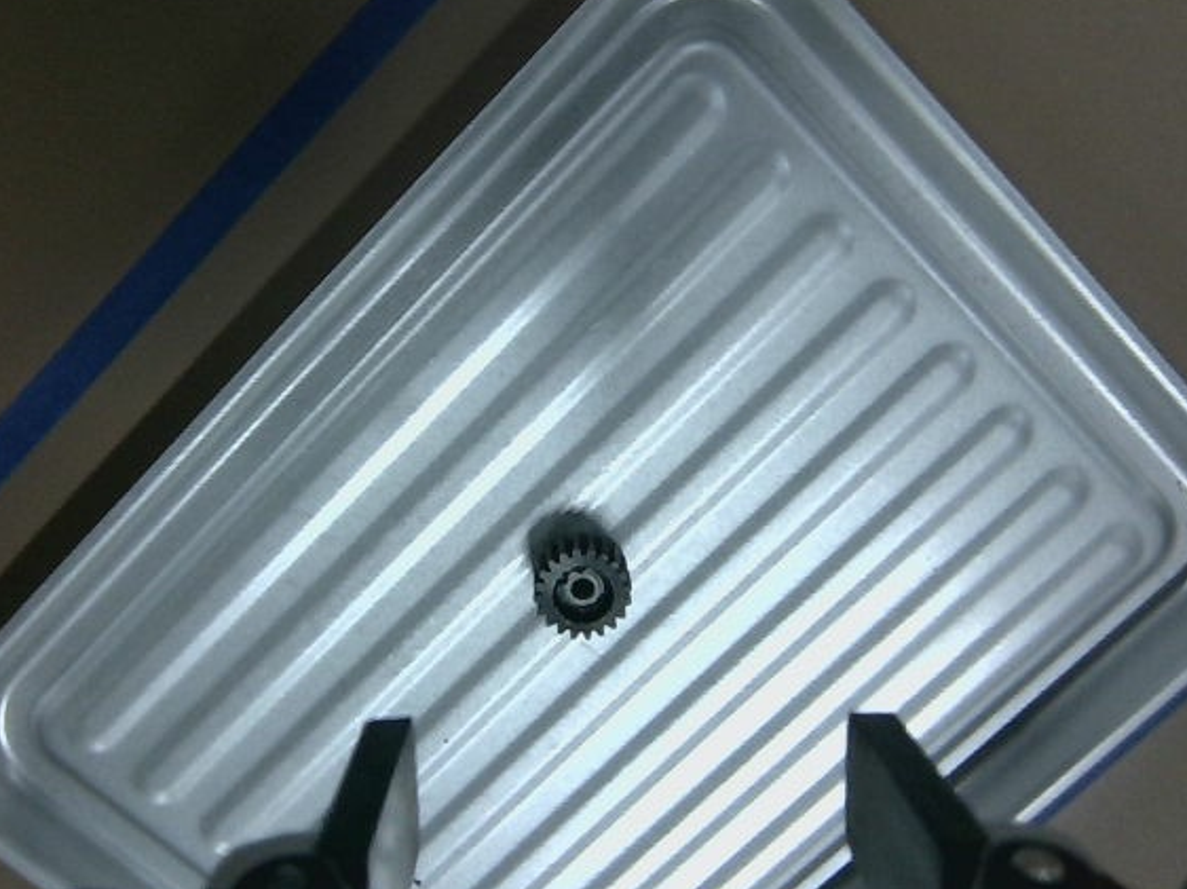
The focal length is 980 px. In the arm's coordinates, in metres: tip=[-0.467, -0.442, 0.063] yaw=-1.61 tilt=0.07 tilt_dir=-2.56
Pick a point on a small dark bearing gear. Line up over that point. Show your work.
Small dark bearing gear: at (577, 590)
Spot straight below the gripper: (598, 622)
Error right in the picture ≈ -0.005 m
Error up in the picture ≈ 0.006 m
Picture right, in the arm's axes = (cos(yaw), sin(yaw)) = (cos(-1.61), sin(-1.61)) = (-0.039, -0.999)
Picture up, in the arm's axes = (-sin(yaw), cos(yaw)) = (0.999, -0.039)
Move = error right × picture right + error up × picture up = -0.005 × (-0.039, -0.999) + 0.006 × (0.999, -0.039) = (0.006, 0.005) m
Target = tip + move = (-0.467, -0.442) + (0.006, 0.005) = (-0.461, -0.437) m
Distance to move = √(0.006² + 0.005²) = 0.008 m
Lined up before moving (within 0.02 m)? 0.008 < 0.02, so yes
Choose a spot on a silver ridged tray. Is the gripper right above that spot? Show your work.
Silver ridged tray: at (867, 220)
Spot straight below the gripper: (598, 622)
Error right in the picture ≈ 0.060 m
Error up in the picture ≈ 0.086 m
Picture right, in the arm's axes = (cos(yaw), sin(yaw)) = (cos(-1.61), sin(-1.61)) = (-0.039, -0.999)
Picture up, in the arm's axes = (-sin(yaw), cos(yaw)) = (0.999, -0.039)
Move = error right × picture right + error up × picture up = 0.060 × (-0.039, -0.999) + 0.086 × (0.999, -0.039) = (0.084, -0.063) m
Target = tip + move = (-0.467, -0.442) + (0.084, -0.063) = (-0.383, -0.505) m
Distance to move = √(0.084² + (-0.063)²) = 0.105 m
Lined up (within 0.02 m)? 0.105 ≥ 0.02, so no
